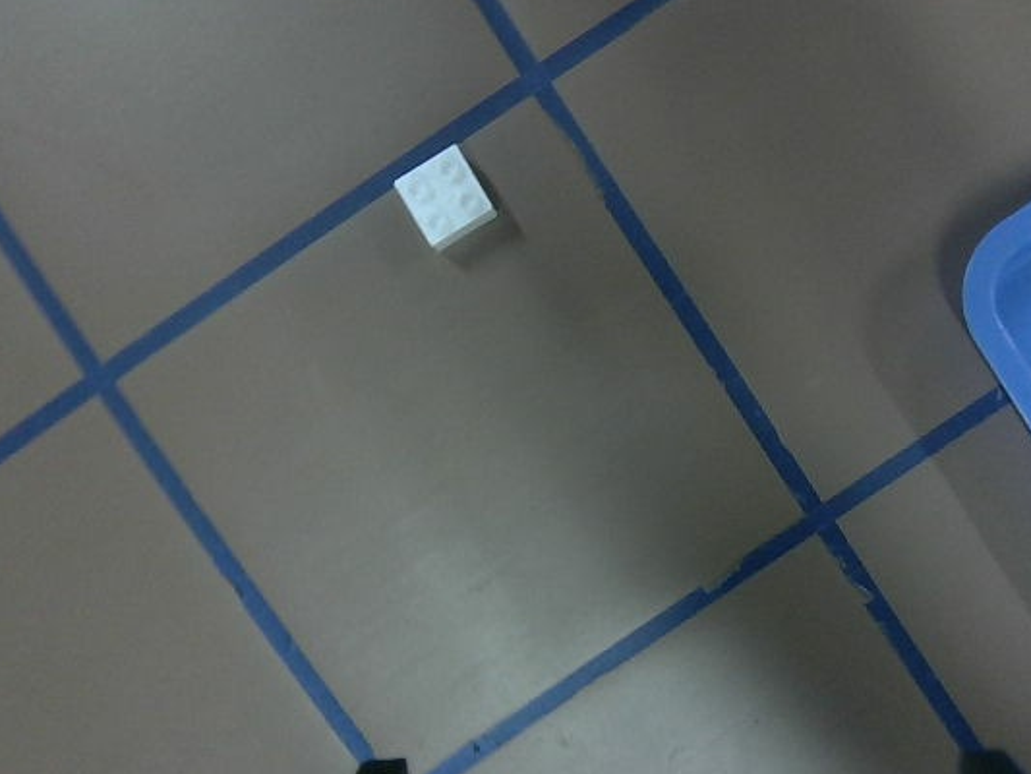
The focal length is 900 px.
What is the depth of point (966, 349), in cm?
41.4
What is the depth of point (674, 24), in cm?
40.1
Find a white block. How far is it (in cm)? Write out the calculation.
Position in the image: (441, 192)
Edge pixels: (423, 162), (466, 233)
Span in pixels = √((466 - 423)² + (233 - 162)²) = 83 px
Physical span ≈ 3.5 cm
Depth = focal length × physical span / span in pixels = 900 × 3.5 / 83 = 38.0 cm
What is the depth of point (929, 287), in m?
0.412
